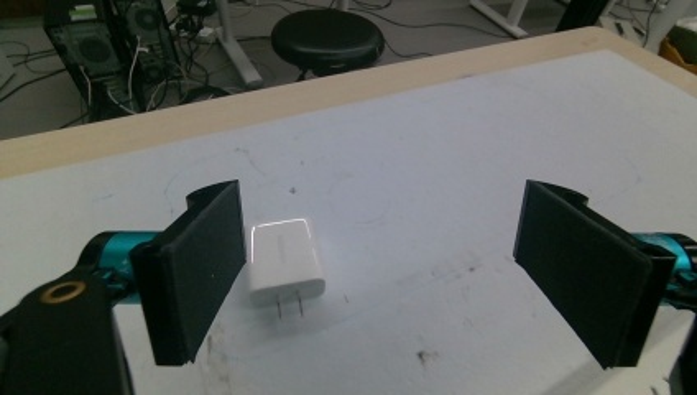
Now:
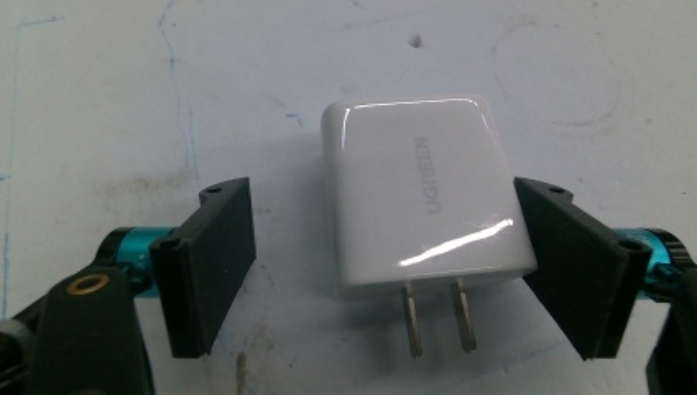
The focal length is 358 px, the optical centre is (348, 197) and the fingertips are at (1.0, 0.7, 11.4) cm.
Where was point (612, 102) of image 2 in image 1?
[384, 210]
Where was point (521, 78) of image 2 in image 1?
[342, 203]
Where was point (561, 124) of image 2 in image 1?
[359, 222]
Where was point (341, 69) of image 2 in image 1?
[255, 207]
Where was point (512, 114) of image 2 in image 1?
[336, 220]
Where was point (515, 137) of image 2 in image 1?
[337, 230]
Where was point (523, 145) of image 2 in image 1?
[340, 234]
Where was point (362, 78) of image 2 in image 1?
[265, 210]
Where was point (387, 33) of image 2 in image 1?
[278, 187]
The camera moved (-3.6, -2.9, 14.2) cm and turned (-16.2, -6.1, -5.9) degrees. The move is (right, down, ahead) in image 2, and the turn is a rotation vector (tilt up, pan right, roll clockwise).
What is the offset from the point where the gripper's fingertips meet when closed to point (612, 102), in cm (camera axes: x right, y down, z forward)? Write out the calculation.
Match in image 1: (384, 210)
Lens distortion: small
Corrected for the turn = (384, 210) rotated by (16.2, 6.1, 5.9) degrees = (429, 112)
Shift in x = 429 - 612 = -183 px
Pixels from centre = 429 - 348 = 81 px
Depth = (focal length * move right - pixels from centre * move ahead) / shift = (358 * (-3.6) - 81 * 14.2) / (-183) = (-1288.8 - 1150.2) / (-183) = -2439 / (-183) = 13.3 cm
Right of the camera = (x - centre x) * depth / focal length = (612 - 348) * 13.3 / 358 = 9.8 cm
Down from the camera = (y - centre y) * depth / focal length = (102 - 197) * 13.3 / 358 = -3.5 cm
From the fingertips = (right, down, depth) - fingertips = (9.8, -3.5, 13.3) - (1.0, 0.7, 11.4) = (8.8, -4.2, 1.9) cm
Between the fingers? no
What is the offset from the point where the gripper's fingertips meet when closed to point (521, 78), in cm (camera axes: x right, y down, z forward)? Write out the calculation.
Match in image 1: (342, 203)
Lens distortion: small
Corrected for the turn = (342, 203) rotated by (16.2, 6.1, 5.9) degrees = (386, 101)
Shift in x = 386 - 521 = -135 px
Pixels from centre = 386 - 348 = 38 px
Depth = (focal length * move right - pixels from centre * move ahead) / shift = (358 * (-3.6) - 38 * 14.2) / (-135) = (-1288.8 - 539.6) / (-135) = -1828.4 / (-135) = 13.5 cm
Right of the camera = (x - centre x) * depth / focal length = (521 - 348) * 13.5 / 358 = 6.5 cm
Down from the camera = (y - centre y) * depth / focal length = (78 - 197) * 13.5 / 358 = -4.5 cm
From the fingertips = (right, down, depth) - fingertips = (6.5, -4.5, 13.5) - (1.0, 0.7, 11.4) = (5.5, -5.2, 2.1) cm
Between the fingers? no
